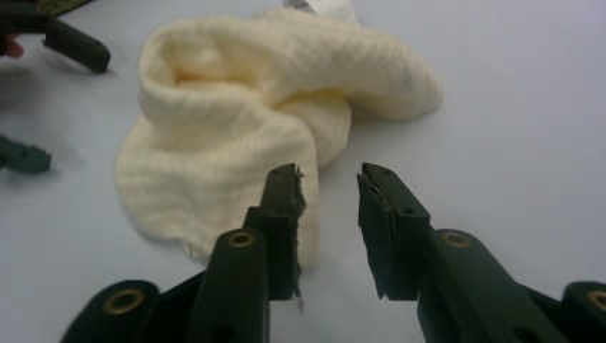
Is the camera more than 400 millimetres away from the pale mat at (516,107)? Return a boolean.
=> false
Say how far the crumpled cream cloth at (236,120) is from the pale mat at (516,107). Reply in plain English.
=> The distance from the crumpled cream cloth at (236,120) to the pale mat at (516,107) is 173 millimetres.
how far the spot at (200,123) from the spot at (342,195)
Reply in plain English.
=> The spot at (342,195) lies at a distance from the spot at (200,123) of about 83 millimetres.
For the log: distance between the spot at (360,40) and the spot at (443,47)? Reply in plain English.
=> The distance separating the spot at (360,40) and the spot at (443,47) is roughly 121 millimetres.
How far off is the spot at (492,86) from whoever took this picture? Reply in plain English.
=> The camera's distance to the spot at (492,86) comes out to 206 millimetres.
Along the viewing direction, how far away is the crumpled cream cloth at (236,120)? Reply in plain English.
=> The crumpled cream cloth at (236,120) has a depth from the camera of 152 millimetres.
